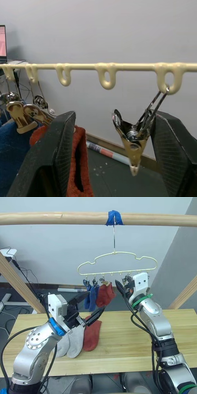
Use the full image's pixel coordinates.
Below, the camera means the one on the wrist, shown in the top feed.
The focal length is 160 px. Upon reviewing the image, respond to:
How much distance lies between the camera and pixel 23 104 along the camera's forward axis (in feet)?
0.432

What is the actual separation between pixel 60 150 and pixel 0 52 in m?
1.257

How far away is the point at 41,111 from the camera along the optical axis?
0.137 meters

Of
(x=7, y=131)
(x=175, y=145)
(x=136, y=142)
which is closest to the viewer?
(x=175, y=145)

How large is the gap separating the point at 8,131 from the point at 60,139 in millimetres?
116

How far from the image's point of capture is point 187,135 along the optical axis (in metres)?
0.071

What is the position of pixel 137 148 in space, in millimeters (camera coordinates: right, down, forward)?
(23, 30, 97)

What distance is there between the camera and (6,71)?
0.145 meters

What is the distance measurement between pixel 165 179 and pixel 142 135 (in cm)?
2.5

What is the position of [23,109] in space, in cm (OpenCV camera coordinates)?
(-6.1, 0.9, 13.0)

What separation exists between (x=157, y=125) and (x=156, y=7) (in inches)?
28.86

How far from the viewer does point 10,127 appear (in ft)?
0.522

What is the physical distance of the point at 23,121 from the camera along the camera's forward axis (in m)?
0.134

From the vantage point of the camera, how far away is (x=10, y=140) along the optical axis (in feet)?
0.529

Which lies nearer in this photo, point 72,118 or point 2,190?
point 72,118

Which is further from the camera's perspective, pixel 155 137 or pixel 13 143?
pixel 13 143

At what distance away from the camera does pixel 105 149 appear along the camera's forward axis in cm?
117.5
